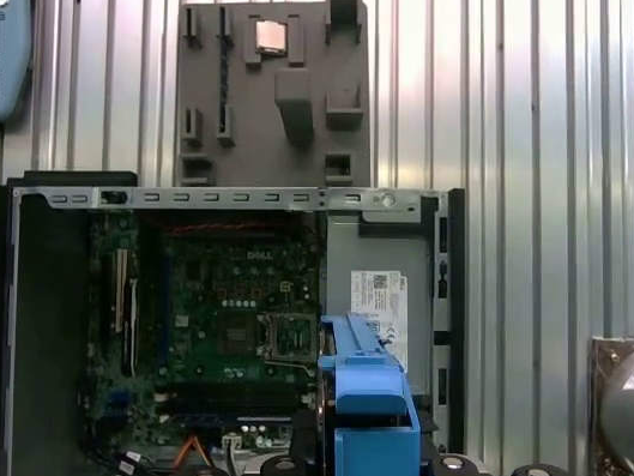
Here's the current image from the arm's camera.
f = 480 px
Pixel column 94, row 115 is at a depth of 538 millimetres.
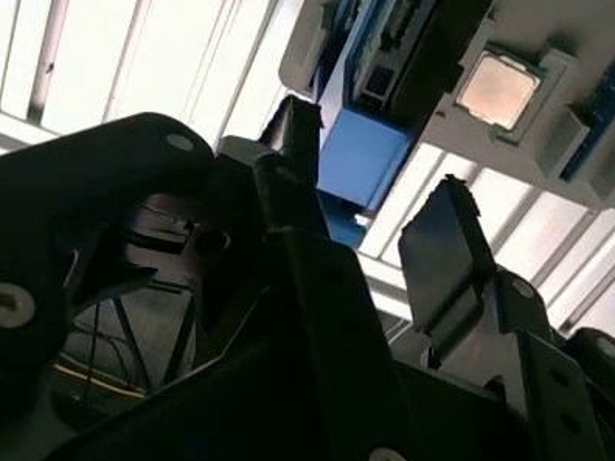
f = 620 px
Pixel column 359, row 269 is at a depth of 92 millimetres.
